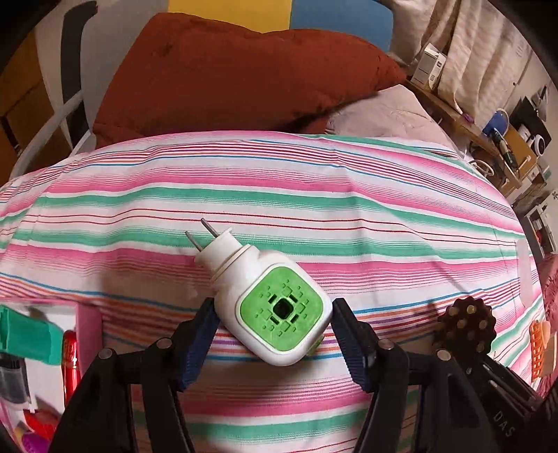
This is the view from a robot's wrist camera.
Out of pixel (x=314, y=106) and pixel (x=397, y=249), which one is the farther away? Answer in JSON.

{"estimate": "pixel (x=314, y=106)"}

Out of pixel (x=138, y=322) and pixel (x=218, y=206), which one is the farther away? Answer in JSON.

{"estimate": "pixel (x=218, y=206)"}

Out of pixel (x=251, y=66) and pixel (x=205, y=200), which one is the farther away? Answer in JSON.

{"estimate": "pixel (x=251, y=66)"}

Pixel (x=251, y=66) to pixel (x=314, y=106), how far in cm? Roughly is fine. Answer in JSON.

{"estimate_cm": 11}

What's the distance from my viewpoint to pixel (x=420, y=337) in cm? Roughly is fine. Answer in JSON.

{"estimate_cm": 14}

